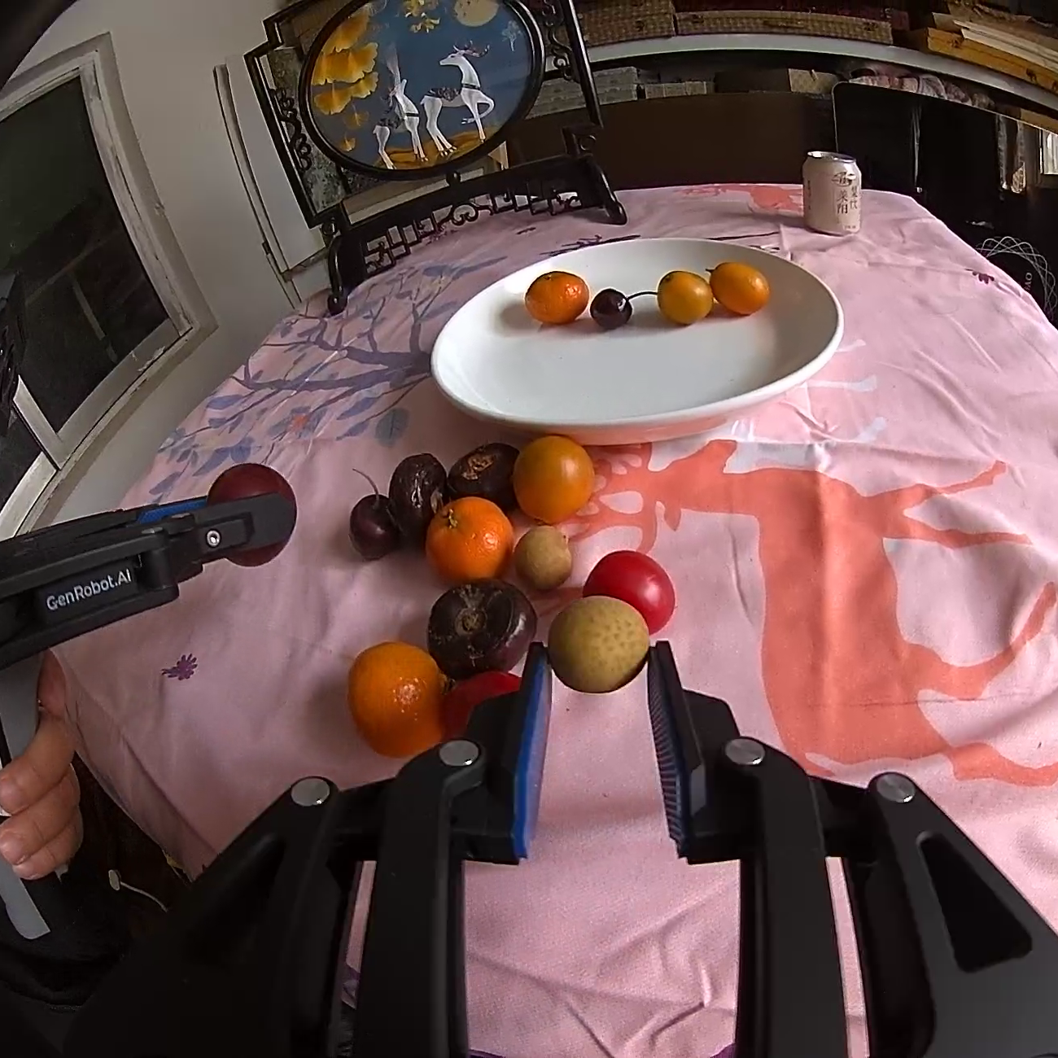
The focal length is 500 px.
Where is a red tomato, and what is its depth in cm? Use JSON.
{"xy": [634, 578], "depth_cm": 17.1}
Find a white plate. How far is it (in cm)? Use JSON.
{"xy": [648, 380], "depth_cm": 27.7}
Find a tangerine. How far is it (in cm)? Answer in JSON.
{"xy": [395, 681], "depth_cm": 15.1}
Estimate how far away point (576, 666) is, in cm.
11.1
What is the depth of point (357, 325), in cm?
46.6
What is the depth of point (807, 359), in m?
0.23
